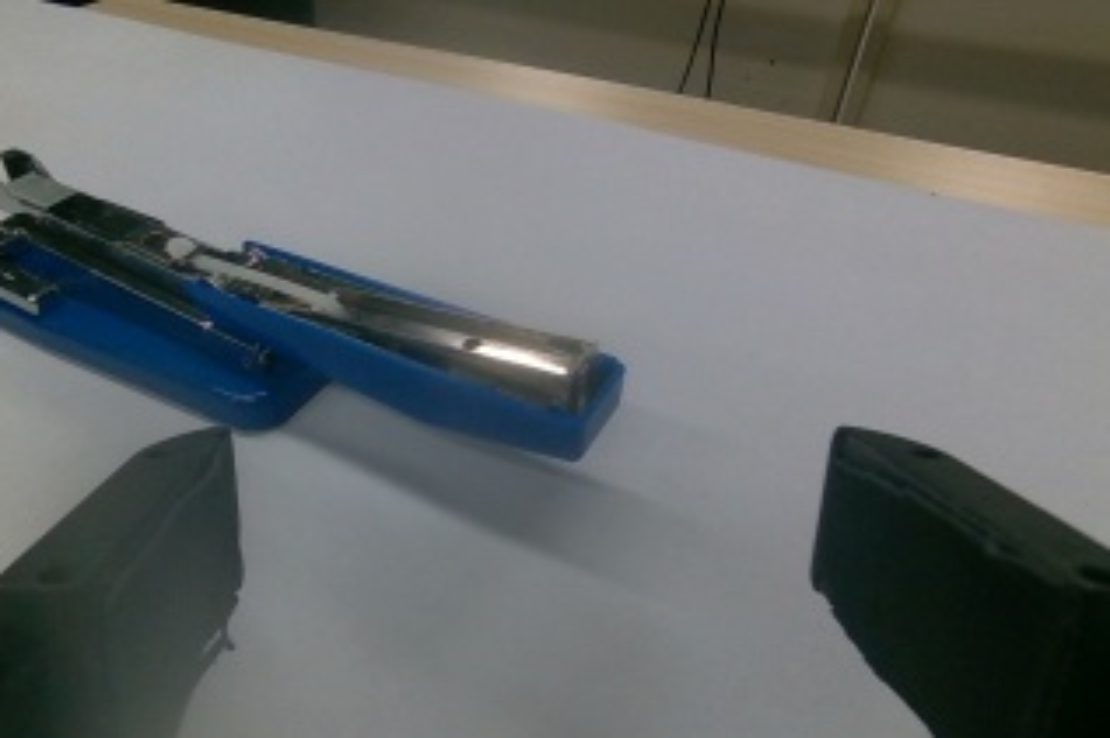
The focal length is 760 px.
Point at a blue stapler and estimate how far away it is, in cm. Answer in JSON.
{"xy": [225, 327], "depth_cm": 20.0}
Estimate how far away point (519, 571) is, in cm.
16.7
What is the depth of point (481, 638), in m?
0.15
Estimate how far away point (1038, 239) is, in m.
0.26
